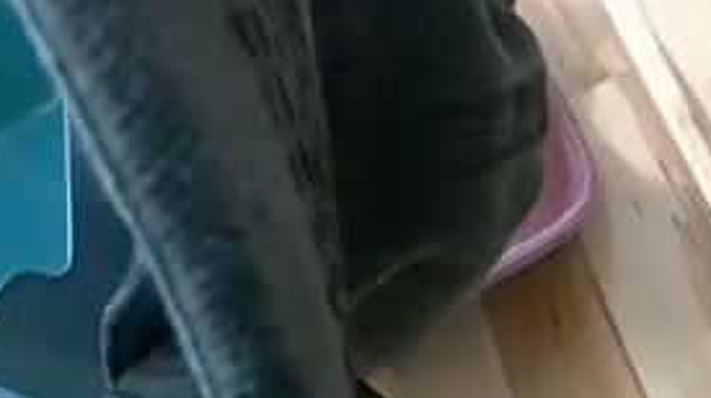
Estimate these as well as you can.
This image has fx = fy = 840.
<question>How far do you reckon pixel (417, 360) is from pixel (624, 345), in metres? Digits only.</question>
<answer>0.079</answer>
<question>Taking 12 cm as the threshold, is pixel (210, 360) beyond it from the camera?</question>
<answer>No</answer>
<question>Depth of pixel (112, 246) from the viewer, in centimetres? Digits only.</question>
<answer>39.0</answer>
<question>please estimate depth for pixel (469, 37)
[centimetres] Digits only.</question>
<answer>13.2</answer>
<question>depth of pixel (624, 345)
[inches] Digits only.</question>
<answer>12.1</answer>
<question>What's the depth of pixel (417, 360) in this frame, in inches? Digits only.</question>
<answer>13.5</answer>
